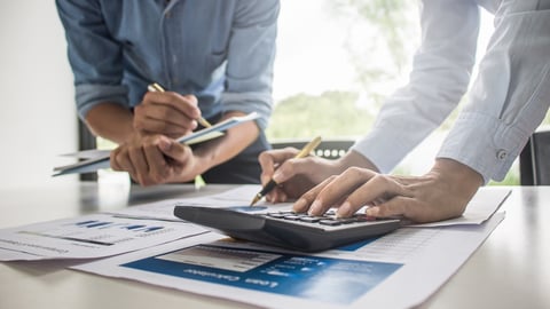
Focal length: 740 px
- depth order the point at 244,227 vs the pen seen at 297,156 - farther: The pen seen at 297,156
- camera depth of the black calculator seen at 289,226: 51.8 centimetres
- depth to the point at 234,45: 114.2 centimetres
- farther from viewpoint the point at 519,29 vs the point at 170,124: The point at 170,124
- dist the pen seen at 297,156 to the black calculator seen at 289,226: 32.4 centimetres
